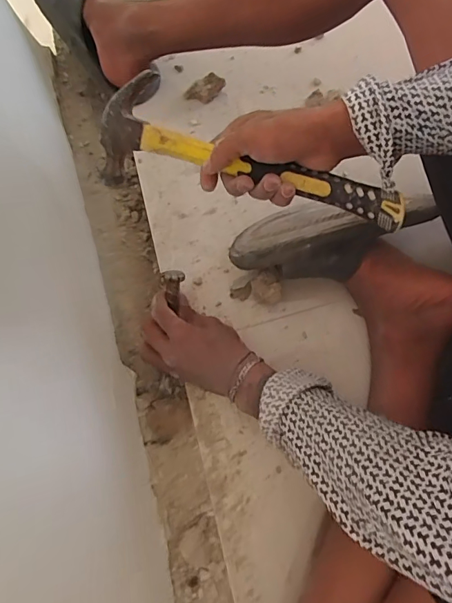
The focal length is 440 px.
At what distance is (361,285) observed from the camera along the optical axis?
0.524 meters

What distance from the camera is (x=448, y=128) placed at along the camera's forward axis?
353 mm

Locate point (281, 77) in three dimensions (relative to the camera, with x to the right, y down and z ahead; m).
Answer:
(0.093, -0.371, 0.670)

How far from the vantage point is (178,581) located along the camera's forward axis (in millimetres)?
523

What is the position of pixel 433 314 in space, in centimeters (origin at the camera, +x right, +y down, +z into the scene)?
(23.2, 1.1, 48.3)

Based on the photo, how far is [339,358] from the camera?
56.8cm

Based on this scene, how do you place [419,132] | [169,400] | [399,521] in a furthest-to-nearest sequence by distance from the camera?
[169,400], [419,132], [399,521]

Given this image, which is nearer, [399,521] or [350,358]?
[399,521]

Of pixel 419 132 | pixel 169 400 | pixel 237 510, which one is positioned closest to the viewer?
pixel 419 132

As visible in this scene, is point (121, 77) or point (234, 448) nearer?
point (234, 448)

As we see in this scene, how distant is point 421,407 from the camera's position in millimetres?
462

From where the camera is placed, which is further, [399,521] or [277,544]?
[277,544]

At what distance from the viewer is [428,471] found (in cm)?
33.8

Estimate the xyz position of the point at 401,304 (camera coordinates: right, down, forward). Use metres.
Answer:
(0.204, 0.000, 0.501)

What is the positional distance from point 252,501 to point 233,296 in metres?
0.233

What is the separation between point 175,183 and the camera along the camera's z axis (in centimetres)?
63.0

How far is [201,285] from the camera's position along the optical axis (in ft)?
1.926

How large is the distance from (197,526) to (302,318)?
260 millimetres

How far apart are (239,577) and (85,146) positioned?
626 mm

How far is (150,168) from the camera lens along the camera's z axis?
2.051 ft

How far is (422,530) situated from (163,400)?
1.166 ft

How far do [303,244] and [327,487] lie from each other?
0.234 meters

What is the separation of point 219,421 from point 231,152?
0.316m
